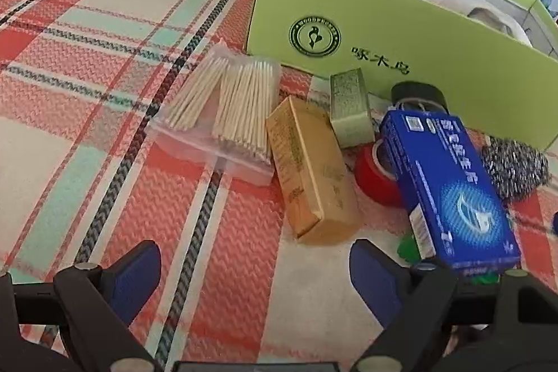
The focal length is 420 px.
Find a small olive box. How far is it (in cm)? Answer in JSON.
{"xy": [351, 107], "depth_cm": 25.0}
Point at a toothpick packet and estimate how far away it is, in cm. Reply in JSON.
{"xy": [227, 113], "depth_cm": 25.7}
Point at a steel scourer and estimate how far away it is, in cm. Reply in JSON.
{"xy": [514, 167], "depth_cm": 24.5}
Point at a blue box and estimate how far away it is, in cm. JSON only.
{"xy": [447, 186], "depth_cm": 21.3}
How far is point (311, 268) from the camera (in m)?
0.209
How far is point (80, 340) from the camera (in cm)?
6.8
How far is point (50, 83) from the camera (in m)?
0.255
